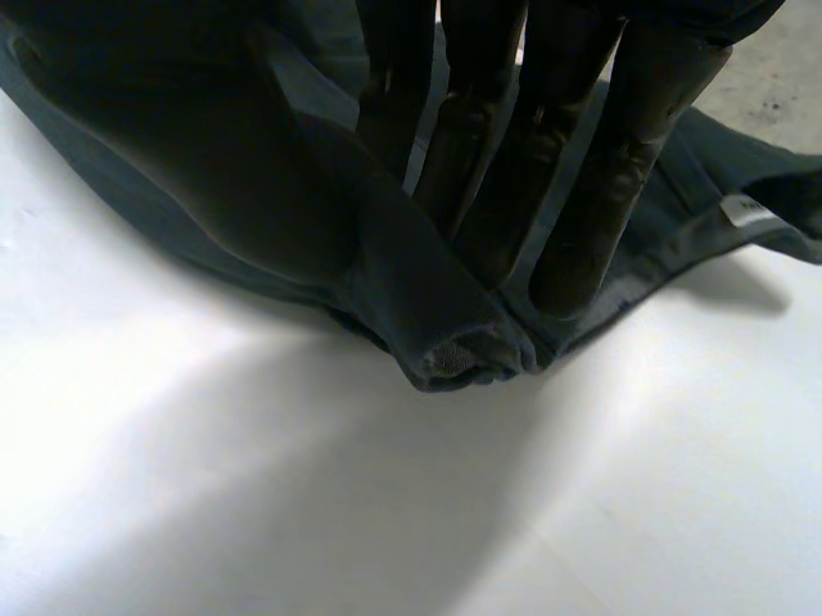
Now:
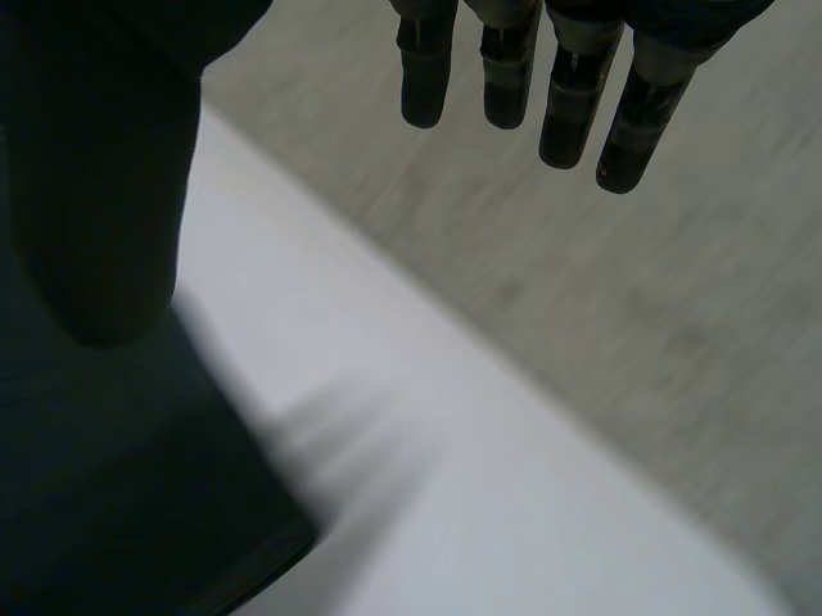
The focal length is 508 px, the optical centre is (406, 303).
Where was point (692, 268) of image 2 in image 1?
out of view
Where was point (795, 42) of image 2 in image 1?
out of view
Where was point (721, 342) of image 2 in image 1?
out of view
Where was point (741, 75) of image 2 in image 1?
out of view
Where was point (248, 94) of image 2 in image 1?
out of view
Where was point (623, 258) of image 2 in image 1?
out of view
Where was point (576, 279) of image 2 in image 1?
out of view
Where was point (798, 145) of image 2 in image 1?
out of view
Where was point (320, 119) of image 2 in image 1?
out of view
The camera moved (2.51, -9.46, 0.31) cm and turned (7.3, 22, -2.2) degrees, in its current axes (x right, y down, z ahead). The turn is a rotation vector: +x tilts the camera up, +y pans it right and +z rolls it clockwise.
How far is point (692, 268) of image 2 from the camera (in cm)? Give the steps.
In image 1: out of view, so can't triangulate
Estimated depth ≈ 54.0 cm
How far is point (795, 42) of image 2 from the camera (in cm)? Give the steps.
In image 1: out of view, so can't triangulate
Estimated depth ≈ 47.6 cm
